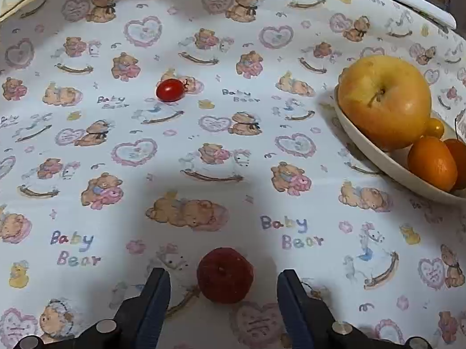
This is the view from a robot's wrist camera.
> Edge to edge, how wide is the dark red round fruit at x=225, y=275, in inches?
roughly 1.1 in
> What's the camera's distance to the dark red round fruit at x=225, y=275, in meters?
roughly 0.121 m
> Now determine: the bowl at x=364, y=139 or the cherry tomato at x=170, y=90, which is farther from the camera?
the cherry tomato
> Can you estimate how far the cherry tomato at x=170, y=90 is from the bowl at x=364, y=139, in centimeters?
roughly 17.8 cm
